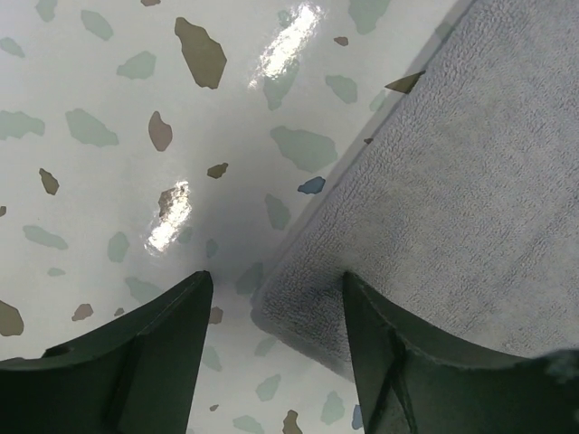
The point at [137, 58] and the point at [232, 240]: which is further from the camera?
(a) the point at [232, 240] (b) the point at [137, 58]
a
Estimate the real-world distance between the point at [422, 261] and the point at [137, 58].
(a) 5.4 inches (b) 3.0 inches
a
Distance between the point at [129, 215] and the point at [277, 205] please
(a) 9.2 inches (b) 1.2 inches (c) 2.3 inches (d) 4.6 inches
c
How far is the point at [86, 330] to the point at [392, 391]?
(a) 1.6 inches (b) 2.9 inches (c) 5.5 inches (d) 0.8 inches
c
How far into the scene is the point at [392, 391], counting from the camera?
(a) 3.1 inches (b) 2.1 inches (c) 1.5 inches (d) 4.4 inches
a
Along the viewing direction, how far away is the point at [129, 215]?
(a) 8.8 inches (b) 5.6 inches
b
depth of the point at [86, 330]
(a) 2.9 inches (b) 6.1 inches
b
